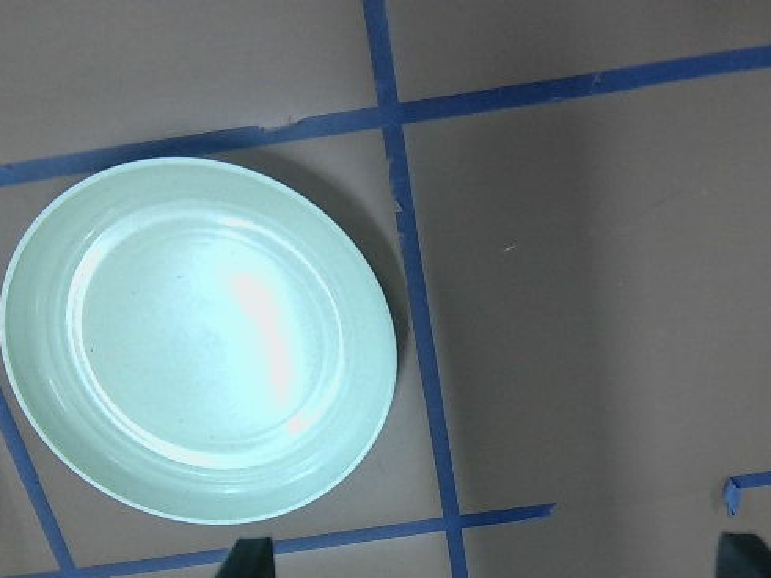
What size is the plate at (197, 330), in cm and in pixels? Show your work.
Actual size ≈ 19.6 cm
Opposite edges: (0, 340), (394, 340)
Apparent size = 394 − 0 = 394 px
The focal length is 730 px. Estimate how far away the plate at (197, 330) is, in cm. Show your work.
Depth = focal length × actual size ÷ apparent size = 730 × 19.6 ÷ 394 = 36.3 cm
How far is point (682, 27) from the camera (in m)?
0.34
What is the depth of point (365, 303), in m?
0.37
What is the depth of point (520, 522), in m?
0.45
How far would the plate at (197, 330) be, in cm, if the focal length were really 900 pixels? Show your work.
Depth = focal length × actual size ÷ apparent size = 900 × 19.6 ÷ 394 = 44.8 cm
